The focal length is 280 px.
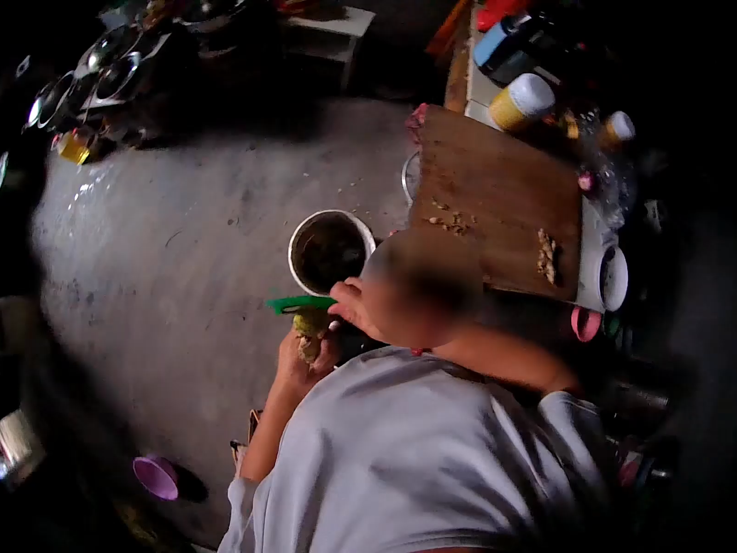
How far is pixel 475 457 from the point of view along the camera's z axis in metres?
0.180

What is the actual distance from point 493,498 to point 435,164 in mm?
535

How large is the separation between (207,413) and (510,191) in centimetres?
168.2

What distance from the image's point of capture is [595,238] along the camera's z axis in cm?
63.3

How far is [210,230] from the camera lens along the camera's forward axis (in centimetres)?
126.1

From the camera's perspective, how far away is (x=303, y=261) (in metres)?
1.242

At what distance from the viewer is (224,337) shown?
1.282 meters

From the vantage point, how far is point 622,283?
0.620m

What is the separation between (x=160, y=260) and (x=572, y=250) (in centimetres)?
173.0

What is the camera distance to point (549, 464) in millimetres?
161

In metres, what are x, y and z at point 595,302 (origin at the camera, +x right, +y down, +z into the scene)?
(0.673, 0.075, 0.640)

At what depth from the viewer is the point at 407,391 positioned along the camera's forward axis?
26.7cm

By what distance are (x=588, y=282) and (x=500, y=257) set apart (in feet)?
1.227

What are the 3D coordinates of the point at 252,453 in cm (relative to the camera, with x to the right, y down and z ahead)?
(-17.0, 25.1, 32.2)

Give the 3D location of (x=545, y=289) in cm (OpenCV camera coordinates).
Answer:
(41.1, 2.8, 56.7)

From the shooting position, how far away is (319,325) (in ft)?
1.173
